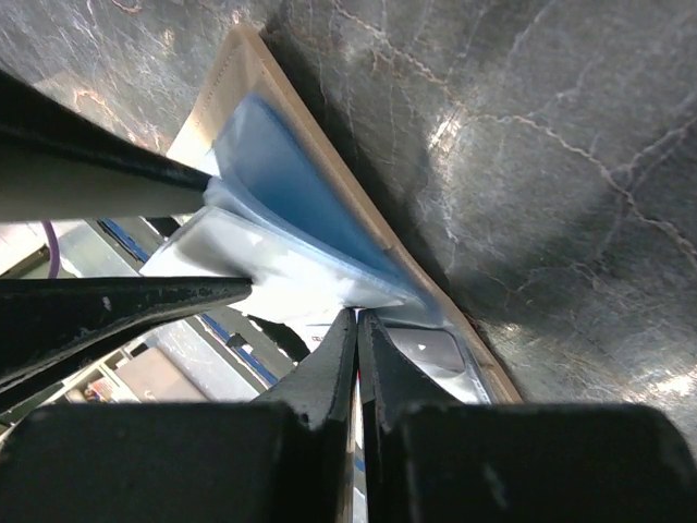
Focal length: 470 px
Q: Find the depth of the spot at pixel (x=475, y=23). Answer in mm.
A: The spot at pixel (x=475, y=23) is at a depth of 71 millimetres.
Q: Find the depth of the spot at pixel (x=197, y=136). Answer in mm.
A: The spot at pixel (x=197, y=136) is at a depth of 149 millimetres.
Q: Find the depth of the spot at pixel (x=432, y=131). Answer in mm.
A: The spot at pixel (x=432, y=131) is at a depth of 89 millimetres.
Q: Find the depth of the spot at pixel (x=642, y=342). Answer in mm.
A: The spot at pixel (x=642, y=342) is at a depth of 86 millimetres.
